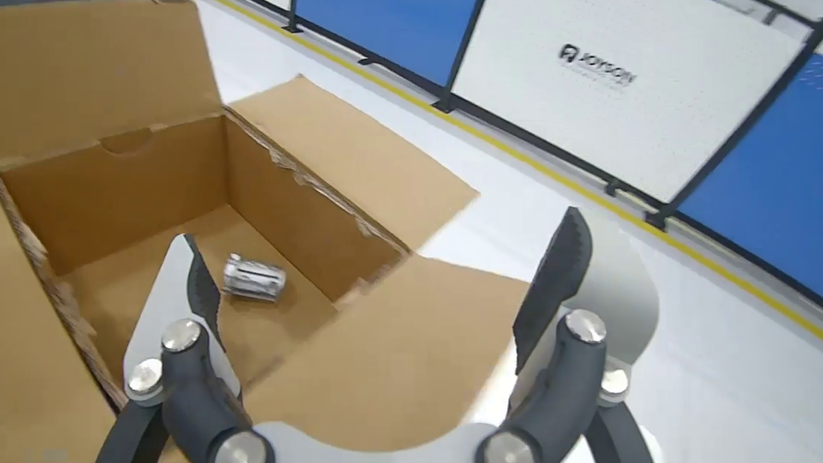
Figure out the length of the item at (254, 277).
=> Roughly 6.8 centimetres at its longest.
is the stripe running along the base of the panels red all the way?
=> The stripe along the base of the panels is yellow, not red.
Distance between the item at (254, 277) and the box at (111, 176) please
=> Straight line: 18.6 centimetres.
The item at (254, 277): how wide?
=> 4.1 centimetres or so.
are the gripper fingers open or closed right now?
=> The gripper fingers are open, with a wide gap between them.
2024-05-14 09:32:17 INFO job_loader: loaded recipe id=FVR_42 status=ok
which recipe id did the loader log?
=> The loader logged recipe id FVR_42.
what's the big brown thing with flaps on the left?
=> It's a cardboard box.
